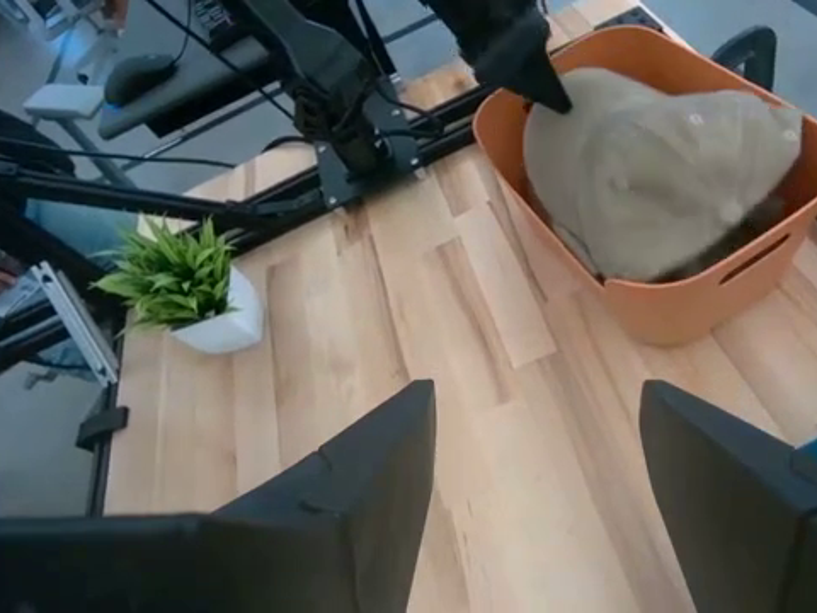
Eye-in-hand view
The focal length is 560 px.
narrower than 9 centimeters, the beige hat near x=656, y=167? no
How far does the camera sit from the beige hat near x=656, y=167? 36.1 centimeters
